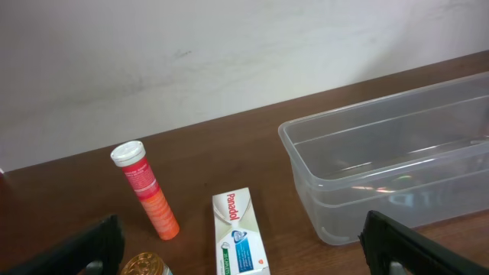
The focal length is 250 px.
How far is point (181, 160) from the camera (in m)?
0.49
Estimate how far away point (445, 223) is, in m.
0.26
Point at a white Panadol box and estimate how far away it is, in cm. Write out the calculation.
Location: (240, 250)
Edges: (215, 234), (259, 231)
Size in the image = √((259 − 215)² + (234 − 231)²) = 44 px
Actual size ≈ 4.9 cm
Distance from the camera = focal length × actual size / size in the image = 250 × 4.9 / 44 = 27.8 cm
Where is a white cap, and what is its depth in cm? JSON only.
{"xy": [127, 153], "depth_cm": 25.3}
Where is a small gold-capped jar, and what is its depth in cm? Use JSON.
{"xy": [145, 264], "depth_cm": 23.2}
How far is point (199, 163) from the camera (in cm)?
46.5
